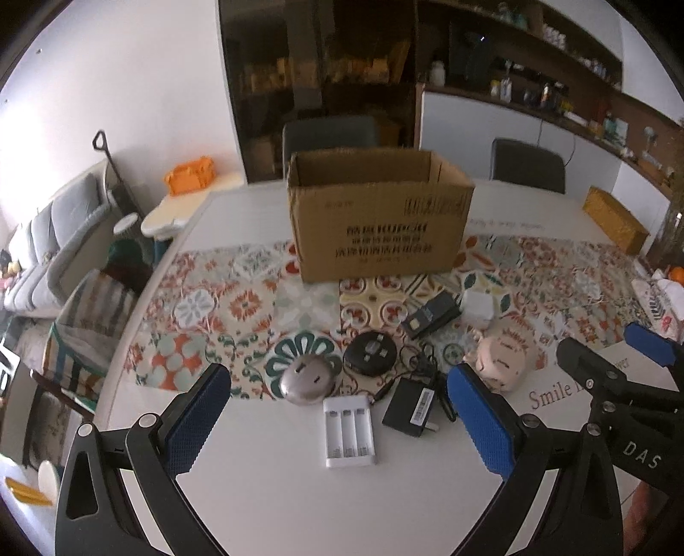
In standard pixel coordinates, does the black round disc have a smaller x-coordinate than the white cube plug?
Yes.
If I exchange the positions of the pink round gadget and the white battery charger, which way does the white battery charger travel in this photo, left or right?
Right.
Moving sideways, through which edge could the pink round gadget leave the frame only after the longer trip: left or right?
Left.
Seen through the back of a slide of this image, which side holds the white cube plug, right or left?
Left.
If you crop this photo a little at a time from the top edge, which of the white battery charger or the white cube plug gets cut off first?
The white cube plug.
